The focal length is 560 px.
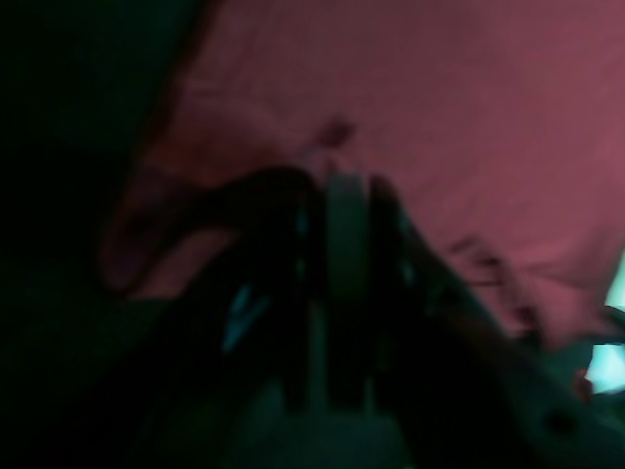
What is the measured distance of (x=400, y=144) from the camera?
0.246 metres

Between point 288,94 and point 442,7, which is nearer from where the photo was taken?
point 288,94

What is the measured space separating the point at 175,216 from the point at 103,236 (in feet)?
0.072

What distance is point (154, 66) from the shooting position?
0.480 feet

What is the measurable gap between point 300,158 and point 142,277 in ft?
0.229

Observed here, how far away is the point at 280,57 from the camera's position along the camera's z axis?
0.590ft

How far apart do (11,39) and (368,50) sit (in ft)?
0.419

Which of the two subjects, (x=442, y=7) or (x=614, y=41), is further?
(x=614, y=41)

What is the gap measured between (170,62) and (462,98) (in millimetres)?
173

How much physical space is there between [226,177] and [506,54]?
0.202 m

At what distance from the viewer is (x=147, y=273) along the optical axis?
6.34 inches

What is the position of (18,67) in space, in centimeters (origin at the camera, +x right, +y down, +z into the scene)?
(-6.3, -3.6, 12.3)

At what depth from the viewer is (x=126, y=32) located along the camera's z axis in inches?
5.45

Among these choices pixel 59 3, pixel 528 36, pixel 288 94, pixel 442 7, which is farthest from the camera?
pixel 528 36

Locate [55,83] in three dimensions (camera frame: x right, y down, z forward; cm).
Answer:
(-5.8, -3.4, 12.9)

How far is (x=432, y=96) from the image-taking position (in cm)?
25.6

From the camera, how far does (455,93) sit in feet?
0.892

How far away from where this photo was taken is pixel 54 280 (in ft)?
0.465

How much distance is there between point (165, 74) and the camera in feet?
0.490

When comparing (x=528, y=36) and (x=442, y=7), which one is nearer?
(x=442, y=7)

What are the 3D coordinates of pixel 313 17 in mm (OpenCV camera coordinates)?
(1, -72, 186)

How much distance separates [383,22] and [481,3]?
8.2cm

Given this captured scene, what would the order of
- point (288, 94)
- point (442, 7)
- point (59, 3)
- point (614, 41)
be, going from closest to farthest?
point (59, 3) → point (288, 94) → point (442, 7) → point (614, 41)
